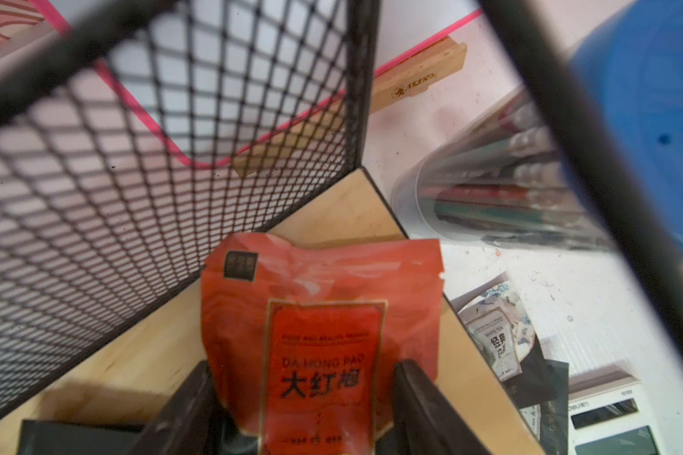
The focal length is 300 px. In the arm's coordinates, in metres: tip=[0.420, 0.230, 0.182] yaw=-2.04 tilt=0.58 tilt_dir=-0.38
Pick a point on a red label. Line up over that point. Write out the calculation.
Red label: at (316, 427)
Where the gripper would land: (315, 378)
Error right in the image ≈ 0.001 m
Error up in the image ≈ -0.005 m
Image right, in the arm's axes = (cos(yaw), sin(yaw)) = (cos(-2.04), sin(-2.04)) = (-0.452, -0.892)
Image up, in the arm's axes = (-sin(yaw), cos(yaw)) = (0.892, -0.452)
Move = error right * image right + error up * image up = 0.001 * (-0.452, -0.892) + (-0.005) * (0.892, -0.452) = (-0.005, 0.001) m
Target = tip + move = (0.420, 0.230) + (-0.005, 0.001) = (0.415, 0.231) m
Length of the move = sqrt((-0.005)^2 + 0.001^2) = 0.005 m
Lined up before the move (within 0.02 m)? 0.005 < 0.02, so yes
